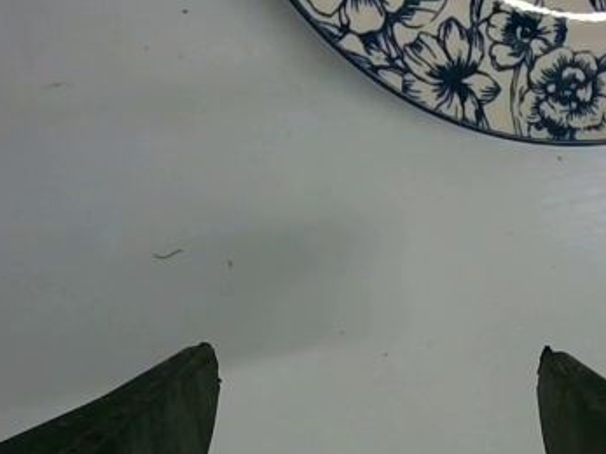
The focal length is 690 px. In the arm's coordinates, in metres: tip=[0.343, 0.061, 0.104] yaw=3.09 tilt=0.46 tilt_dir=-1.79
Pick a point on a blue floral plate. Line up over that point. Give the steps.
Blue floral plate: at (544, 0)
Spot straight below the gripper: (364, 220)
Error right in the image ~ 0.054 m
Error up in the image ~ 0.071 m
Image right, in the arm's axes = (cos(yaw), sin(yaw)) = (cos(3.09), sin(3.09)) = (-0.999, 0.052)
Image up, in the arm's axes = (-sin(yaw), cos(yaw)) = (-0.052, -0.999)
Move = error right * image right + error up * image up = 0.054 * (-0.999, 0.052) + 0.071 * (-0.052, -0.999) = (-0.058, -0.068) m
Target = tip + move = (0.343, 0.061) + (-0.058, -0.068) = (0.285, -0.007) m
Distance to move = sqrt((-0.058)**2 + (-0.068)**2) = 0.089 m
Already lined up (within 0.02 m)? 0.089 >= 0.02, so no
